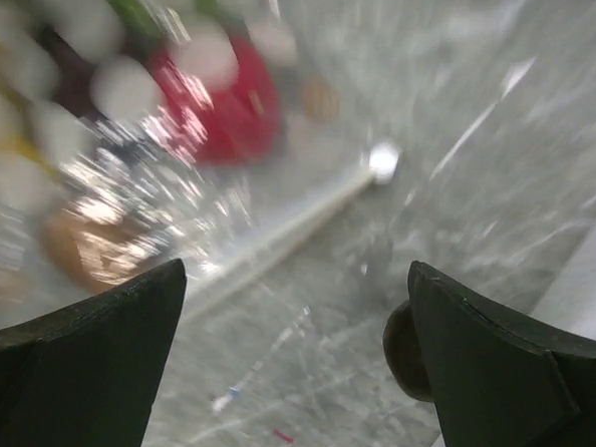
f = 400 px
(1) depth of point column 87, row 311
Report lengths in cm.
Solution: 9.5 cm
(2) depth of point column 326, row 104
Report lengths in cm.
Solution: 26.3 cm
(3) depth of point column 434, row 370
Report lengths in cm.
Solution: 11.9 cm
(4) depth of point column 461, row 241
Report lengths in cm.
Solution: 26.2 cm
